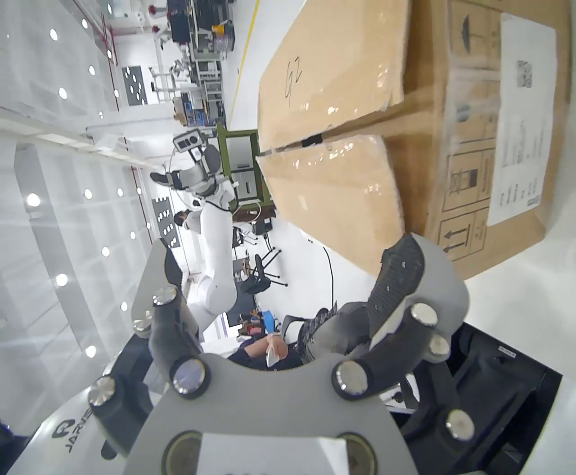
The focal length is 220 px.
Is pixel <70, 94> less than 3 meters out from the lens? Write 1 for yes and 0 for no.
0
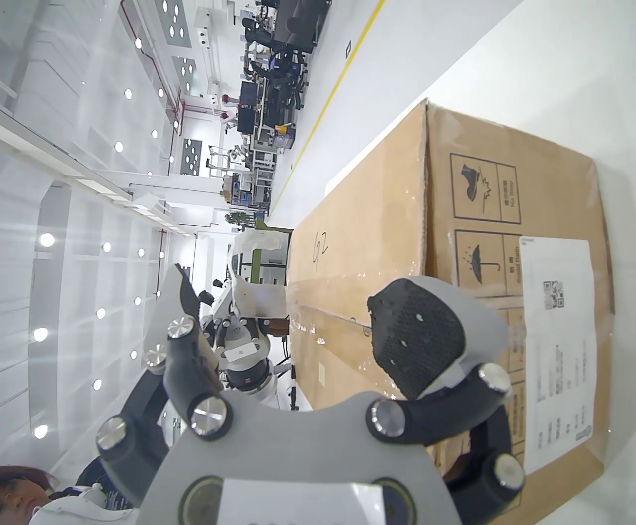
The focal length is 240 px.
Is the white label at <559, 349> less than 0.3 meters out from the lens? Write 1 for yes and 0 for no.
1
